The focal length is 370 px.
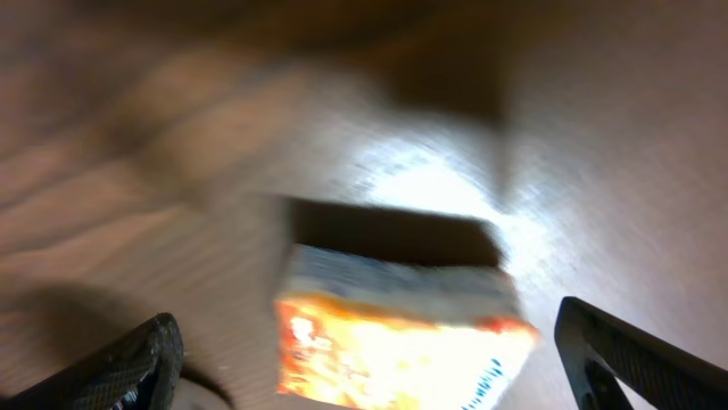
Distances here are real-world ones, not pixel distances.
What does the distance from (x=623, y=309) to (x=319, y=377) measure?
0.106m

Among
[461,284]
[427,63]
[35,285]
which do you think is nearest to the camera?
[427,63]

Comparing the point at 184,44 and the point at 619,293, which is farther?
the point at 619,293

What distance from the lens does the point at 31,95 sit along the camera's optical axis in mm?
98

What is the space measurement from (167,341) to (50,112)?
0.071 metres

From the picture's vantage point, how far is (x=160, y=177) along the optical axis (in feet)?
0.356

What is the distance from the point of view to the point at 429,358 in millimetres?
96

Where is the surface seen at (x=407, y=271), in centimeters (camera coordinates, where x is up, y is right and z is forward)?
(-2.1, 1.4, 11.4)

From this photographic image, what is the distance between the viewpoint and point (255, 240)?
0.119 metres

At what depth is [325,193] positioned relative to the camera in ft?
0.357

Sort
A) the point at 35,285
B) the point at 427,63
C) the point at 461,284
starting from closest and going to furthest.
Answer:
the point at 427,63
the point at 461,284
the point at 35,285

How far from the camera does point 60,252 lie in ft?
0.414

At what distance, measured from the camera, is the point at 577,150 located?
0.321 feet

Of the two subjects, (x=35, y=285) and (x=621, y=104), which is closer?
(x=621, y=104)

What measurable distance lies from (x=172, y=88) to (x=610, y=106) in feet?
0.365

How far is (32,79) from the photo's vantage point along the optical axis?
0.096 m

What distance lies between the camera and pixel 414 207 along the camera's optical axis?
11.0 centimetres

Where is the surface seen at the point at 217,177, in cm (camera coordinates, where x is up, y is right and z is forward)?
(0.8, -4.2, 10.8)

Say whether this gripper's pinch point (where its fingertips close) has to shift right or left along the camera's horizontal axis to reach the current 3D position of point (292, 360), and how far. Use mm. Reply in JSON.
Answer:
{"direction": "left", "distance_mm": 19}

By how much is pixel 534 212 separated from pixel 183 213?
0.107m

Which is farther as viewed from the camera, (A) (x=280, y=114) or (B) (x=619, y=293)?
(B) (x=619, y=293)

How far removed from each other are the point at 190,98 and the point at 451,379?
0.336 feet

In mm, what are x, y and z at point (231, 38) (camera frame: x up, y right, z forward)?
(40, -31, 88)

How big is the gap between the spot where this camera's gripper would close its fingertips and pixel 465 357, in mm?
28

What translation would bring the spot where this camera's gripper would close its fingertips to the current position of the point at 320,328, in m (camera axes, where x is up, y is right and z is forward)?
(0.002, -0.010, 0.002)

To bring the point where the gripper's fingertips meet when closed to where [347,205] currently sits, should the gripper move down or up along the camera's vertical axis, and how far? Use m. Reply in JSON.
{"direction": "up", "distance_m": 0.034}

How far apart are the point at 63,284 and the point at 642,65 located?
7.58 inches
